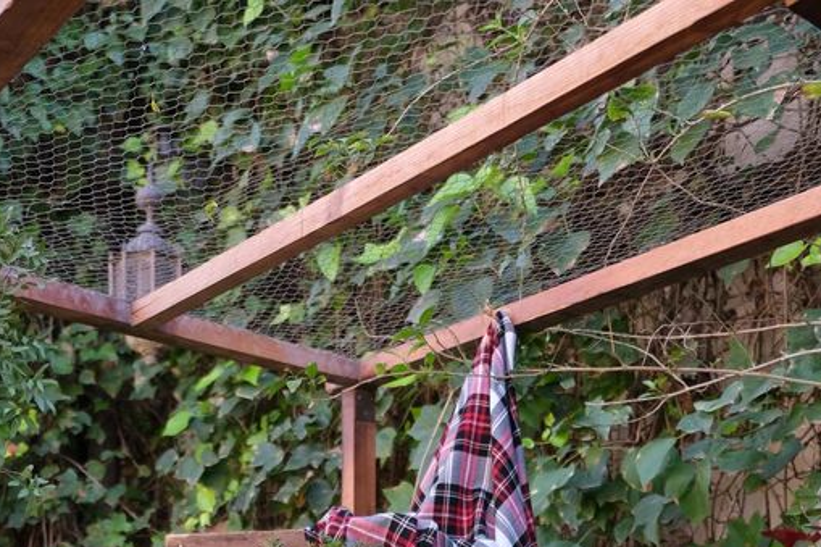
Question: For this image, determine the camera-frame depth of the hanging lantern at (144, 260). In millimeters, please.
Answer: Approximately 4576mm.

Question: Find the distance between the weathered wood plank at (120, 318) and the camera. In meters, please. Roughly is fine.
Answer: The weathered wood plank at (120, 318) sits about 4.72m away.

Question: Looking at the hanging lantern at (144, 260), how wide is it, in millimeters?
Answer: About 178mm, judging by the image.

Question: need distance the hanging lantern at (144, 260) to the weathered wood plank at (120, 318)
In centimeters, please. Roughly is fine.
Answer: Close to 21cm.

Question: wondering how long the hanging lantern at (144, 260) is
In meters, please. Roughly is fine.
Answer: I'd say 0.46m.

